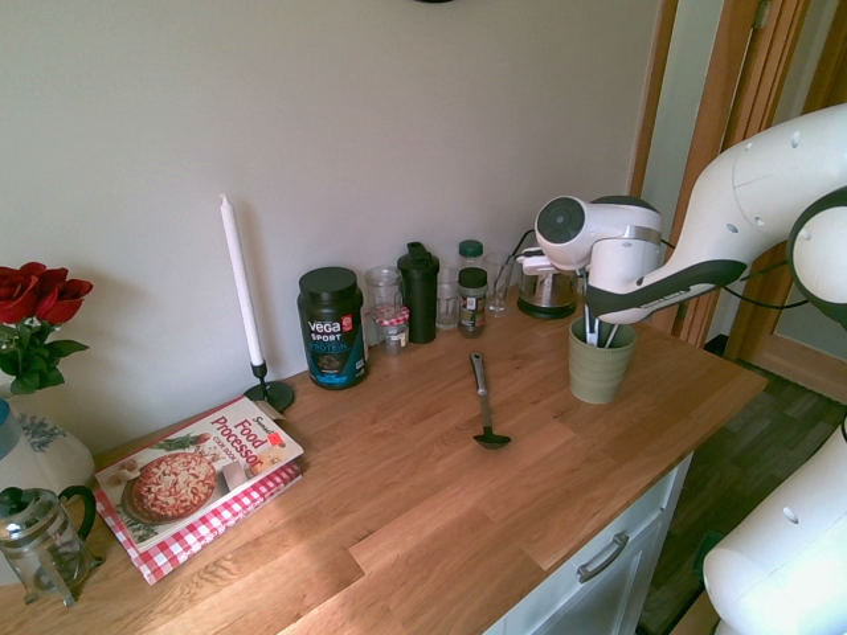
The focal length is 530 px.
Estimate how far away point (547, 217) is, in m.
0.753
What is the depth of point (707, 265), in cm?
57.2
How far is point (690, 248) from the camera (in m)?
0.580
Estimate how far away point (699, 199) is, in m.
0.557
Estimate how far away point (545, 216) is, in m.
0.754
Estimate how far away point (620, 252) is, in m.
0.734
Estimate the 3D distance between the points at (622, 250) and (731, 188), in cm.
22.1
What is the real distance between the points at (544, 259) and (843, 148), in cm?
51.5
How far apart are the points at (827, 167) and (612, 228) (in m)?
0.308
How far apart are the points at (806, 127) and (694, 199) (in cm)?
12.6
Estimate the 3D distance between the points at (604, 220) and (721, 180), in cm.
21.5
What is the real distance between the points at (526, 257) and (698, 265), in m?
0.366
